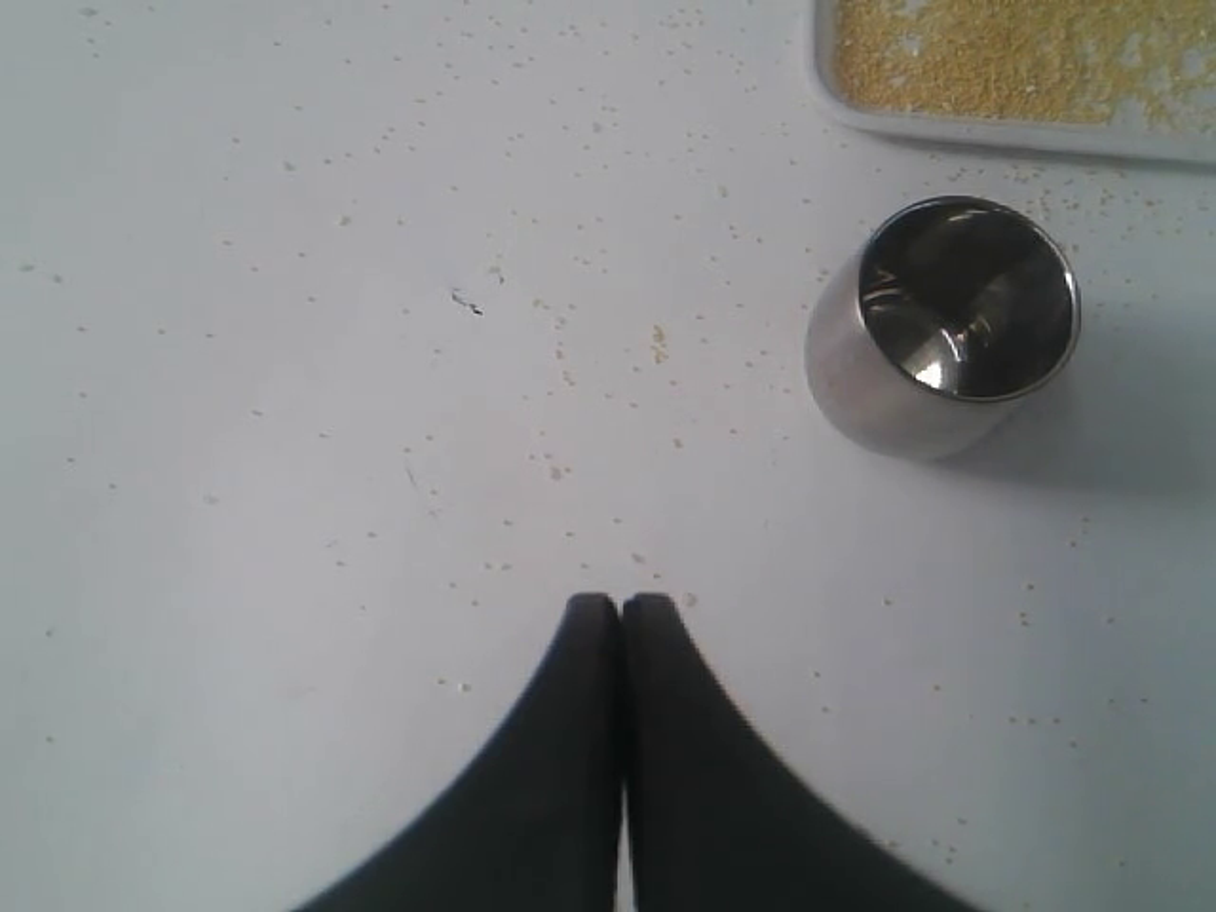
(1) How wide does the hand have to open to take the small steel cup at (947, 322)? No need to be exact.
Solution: 9 cm.
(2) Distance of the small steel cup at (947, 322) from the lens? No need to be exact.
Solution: 34 cm.
